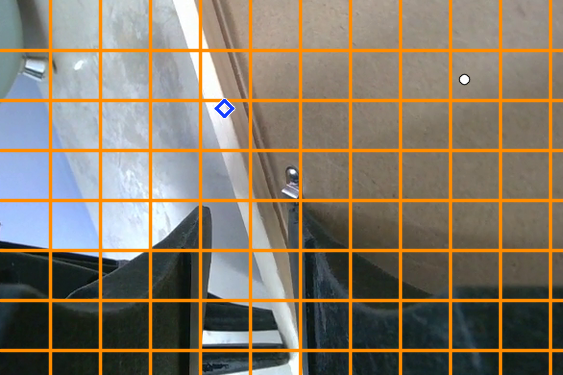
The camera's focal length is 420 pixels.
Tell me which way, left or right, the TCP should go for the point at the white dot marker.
right
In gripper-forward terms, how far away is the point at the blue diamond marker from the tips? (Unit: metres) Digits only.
0.032
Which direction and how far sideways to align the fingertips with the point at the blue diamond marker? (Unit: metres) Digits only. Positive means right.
-0.009
